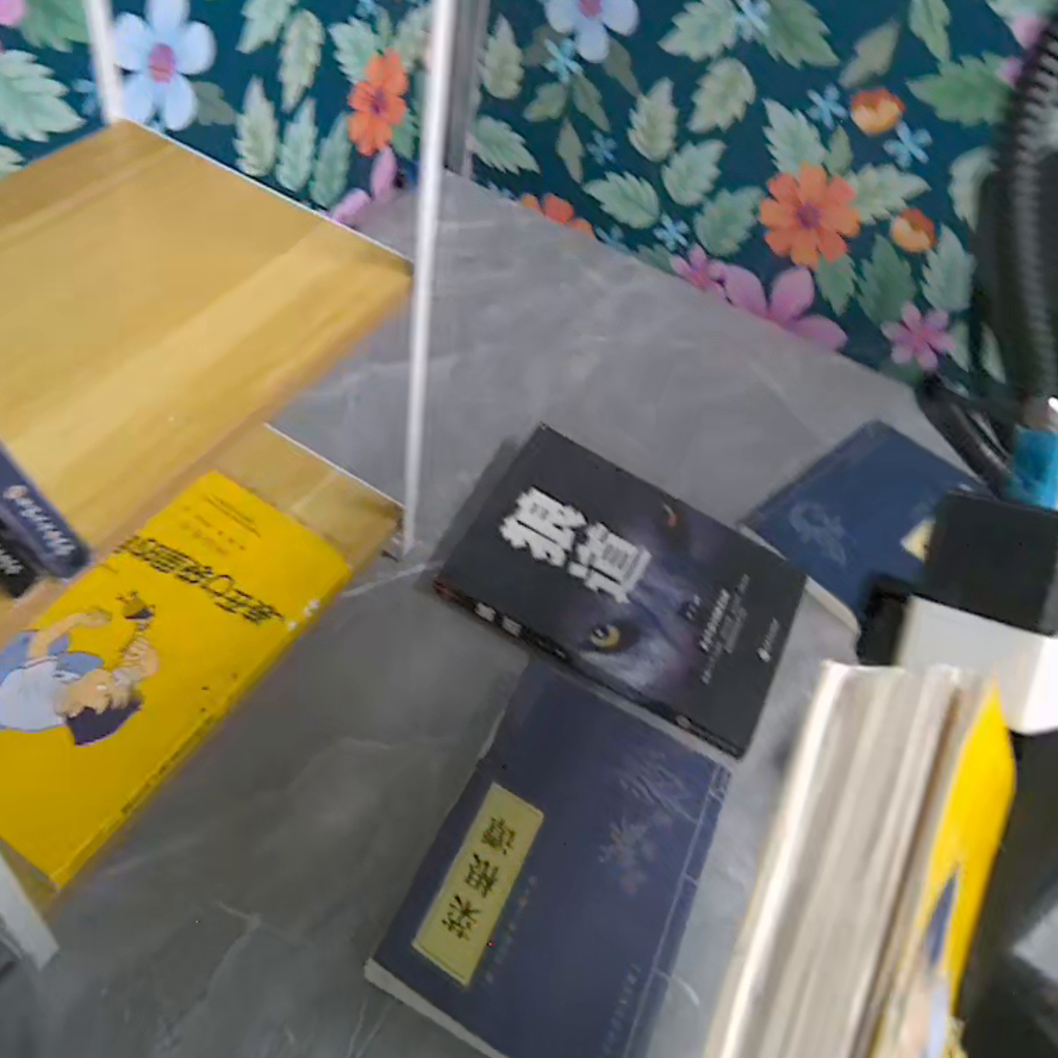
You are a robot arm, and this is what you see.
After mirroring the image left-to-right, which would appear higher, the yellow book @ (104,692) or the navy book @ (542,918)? the yellow book
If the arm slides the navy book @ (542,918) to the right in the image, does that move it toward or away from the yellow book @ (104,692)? away from
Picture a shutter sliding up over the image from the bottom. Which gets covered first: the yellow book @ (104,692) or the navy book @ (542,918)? the navy book
